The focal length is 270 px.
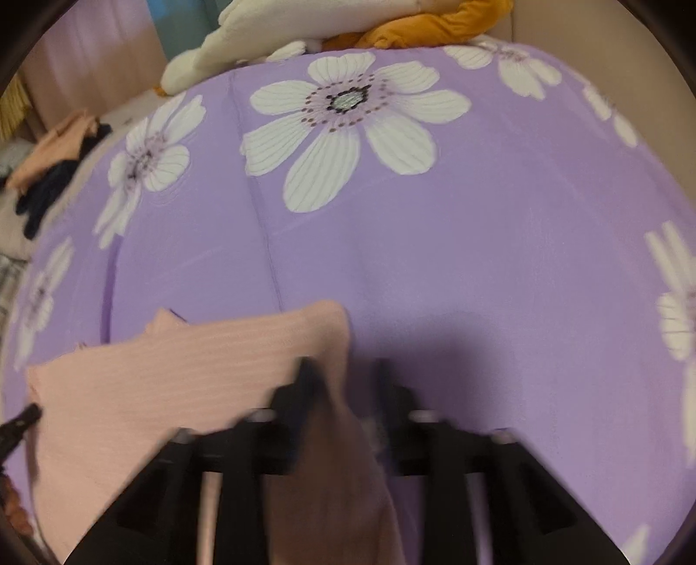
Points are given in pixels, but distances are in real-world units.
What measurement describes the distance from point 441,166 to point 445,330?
0.123 metres

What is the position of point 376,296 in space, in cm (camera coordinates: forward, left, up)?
(13.9, -1.5, 0.1)

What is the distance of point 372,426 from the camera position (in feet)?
0.376

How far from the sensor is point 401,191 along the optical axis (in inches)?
6.56

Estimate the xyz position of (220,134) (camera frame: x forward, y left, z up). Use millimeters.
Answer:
(235, 141, 185)

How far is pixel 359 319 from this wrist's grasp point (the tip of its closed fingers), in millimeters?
28

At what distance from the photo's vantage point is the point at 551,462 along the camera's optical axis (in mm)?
82

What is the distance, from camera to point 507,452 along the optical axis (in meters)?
0.062

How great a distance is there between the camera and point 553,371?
0.336ft

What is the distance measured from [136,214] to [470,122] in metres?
0.356

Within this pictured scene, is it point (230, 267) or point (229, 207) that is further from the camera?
point (229, 207)

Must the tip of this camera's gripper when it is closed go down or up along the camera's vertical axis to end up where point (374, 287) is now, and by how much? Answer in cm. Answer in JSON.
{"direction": "up", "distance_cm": 4.3}

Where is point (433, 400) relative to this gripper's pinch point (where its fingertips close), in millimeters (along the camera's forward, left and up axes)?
(-17, -39, -10)

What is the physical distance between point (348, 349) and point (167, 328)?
117mm

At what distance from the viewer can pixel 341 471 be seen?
0.347 feet

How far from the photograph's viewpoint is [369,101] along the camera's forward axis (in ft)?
0.696

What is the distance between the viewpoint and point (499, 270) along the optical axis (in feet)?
0.433

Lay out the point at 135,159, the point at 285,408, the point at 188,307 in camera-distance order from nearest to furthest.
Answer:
the point at 285,408 → the point at 188,307 → the point at 135,159

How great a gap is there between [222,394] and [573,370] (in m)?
0.181

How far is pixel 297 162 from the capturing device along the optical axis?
0.662 ft

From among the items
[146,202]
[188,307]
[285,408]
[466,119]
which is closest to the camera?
[285,408]

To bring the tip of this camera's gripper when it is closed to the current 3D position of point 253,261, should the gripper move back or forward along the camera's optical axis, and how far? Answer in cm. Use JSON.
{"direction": "forward", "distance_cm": 3.8}

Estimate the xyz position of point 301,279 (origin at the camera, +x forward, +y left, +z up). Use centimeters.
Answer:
(15.4, 2.6, 1.2)

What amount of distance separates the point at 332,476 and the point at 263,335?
79 mm

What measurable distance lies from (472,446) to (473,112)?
0.268 metres

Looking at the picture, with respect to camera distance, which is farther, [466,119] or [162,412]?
[466,119]

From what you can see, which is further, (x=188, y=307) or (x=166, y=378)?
(x=188, y=307)
